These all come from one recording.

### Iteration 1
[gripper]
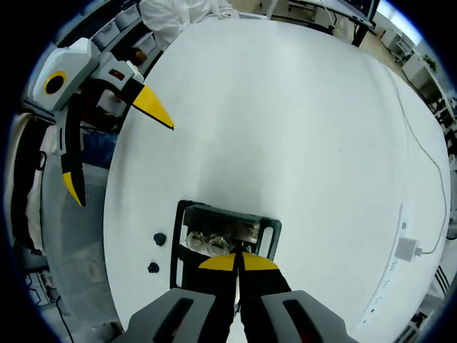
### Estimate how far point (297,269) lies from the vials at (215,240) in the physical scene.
~0.126 m

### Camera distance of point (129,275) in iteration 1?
About 0.194 m from the camera.

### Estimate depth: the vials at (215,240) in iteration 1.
Looks like 0.138 m.


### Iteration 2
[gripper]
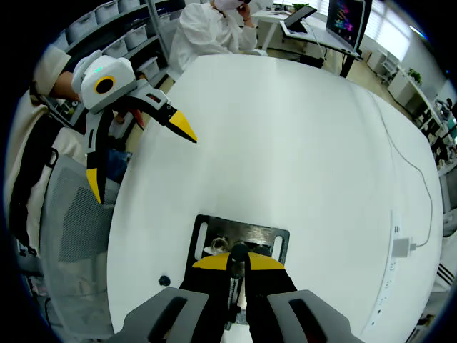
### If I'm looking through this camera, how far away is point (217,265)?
Depth: 0.085 m.

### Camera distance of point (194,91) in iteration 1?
Maybe 0.214 m.

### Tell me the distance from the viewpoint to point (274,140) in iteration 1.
Roughly 0.191 m.

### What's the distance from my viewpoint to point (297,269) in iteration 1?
Around 0.169 m.

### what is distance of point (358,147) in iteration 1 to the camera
Somewhere near 0.175 m.

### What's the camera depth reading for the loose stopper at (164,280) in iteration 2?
Maybe 0.177 m.

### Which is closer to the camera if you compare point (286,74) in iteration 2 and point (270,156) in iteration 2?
point (270,156) in iteration 2

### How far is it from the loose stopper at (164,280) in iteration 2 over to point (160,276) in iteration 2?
0.014 m or so.

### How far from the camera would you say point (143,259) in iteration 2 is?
Estimated at 0.196 m.

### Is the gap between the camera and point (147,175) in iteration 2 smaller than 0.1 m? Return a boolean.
False

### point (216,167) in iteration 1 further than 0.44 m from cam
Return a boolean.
False

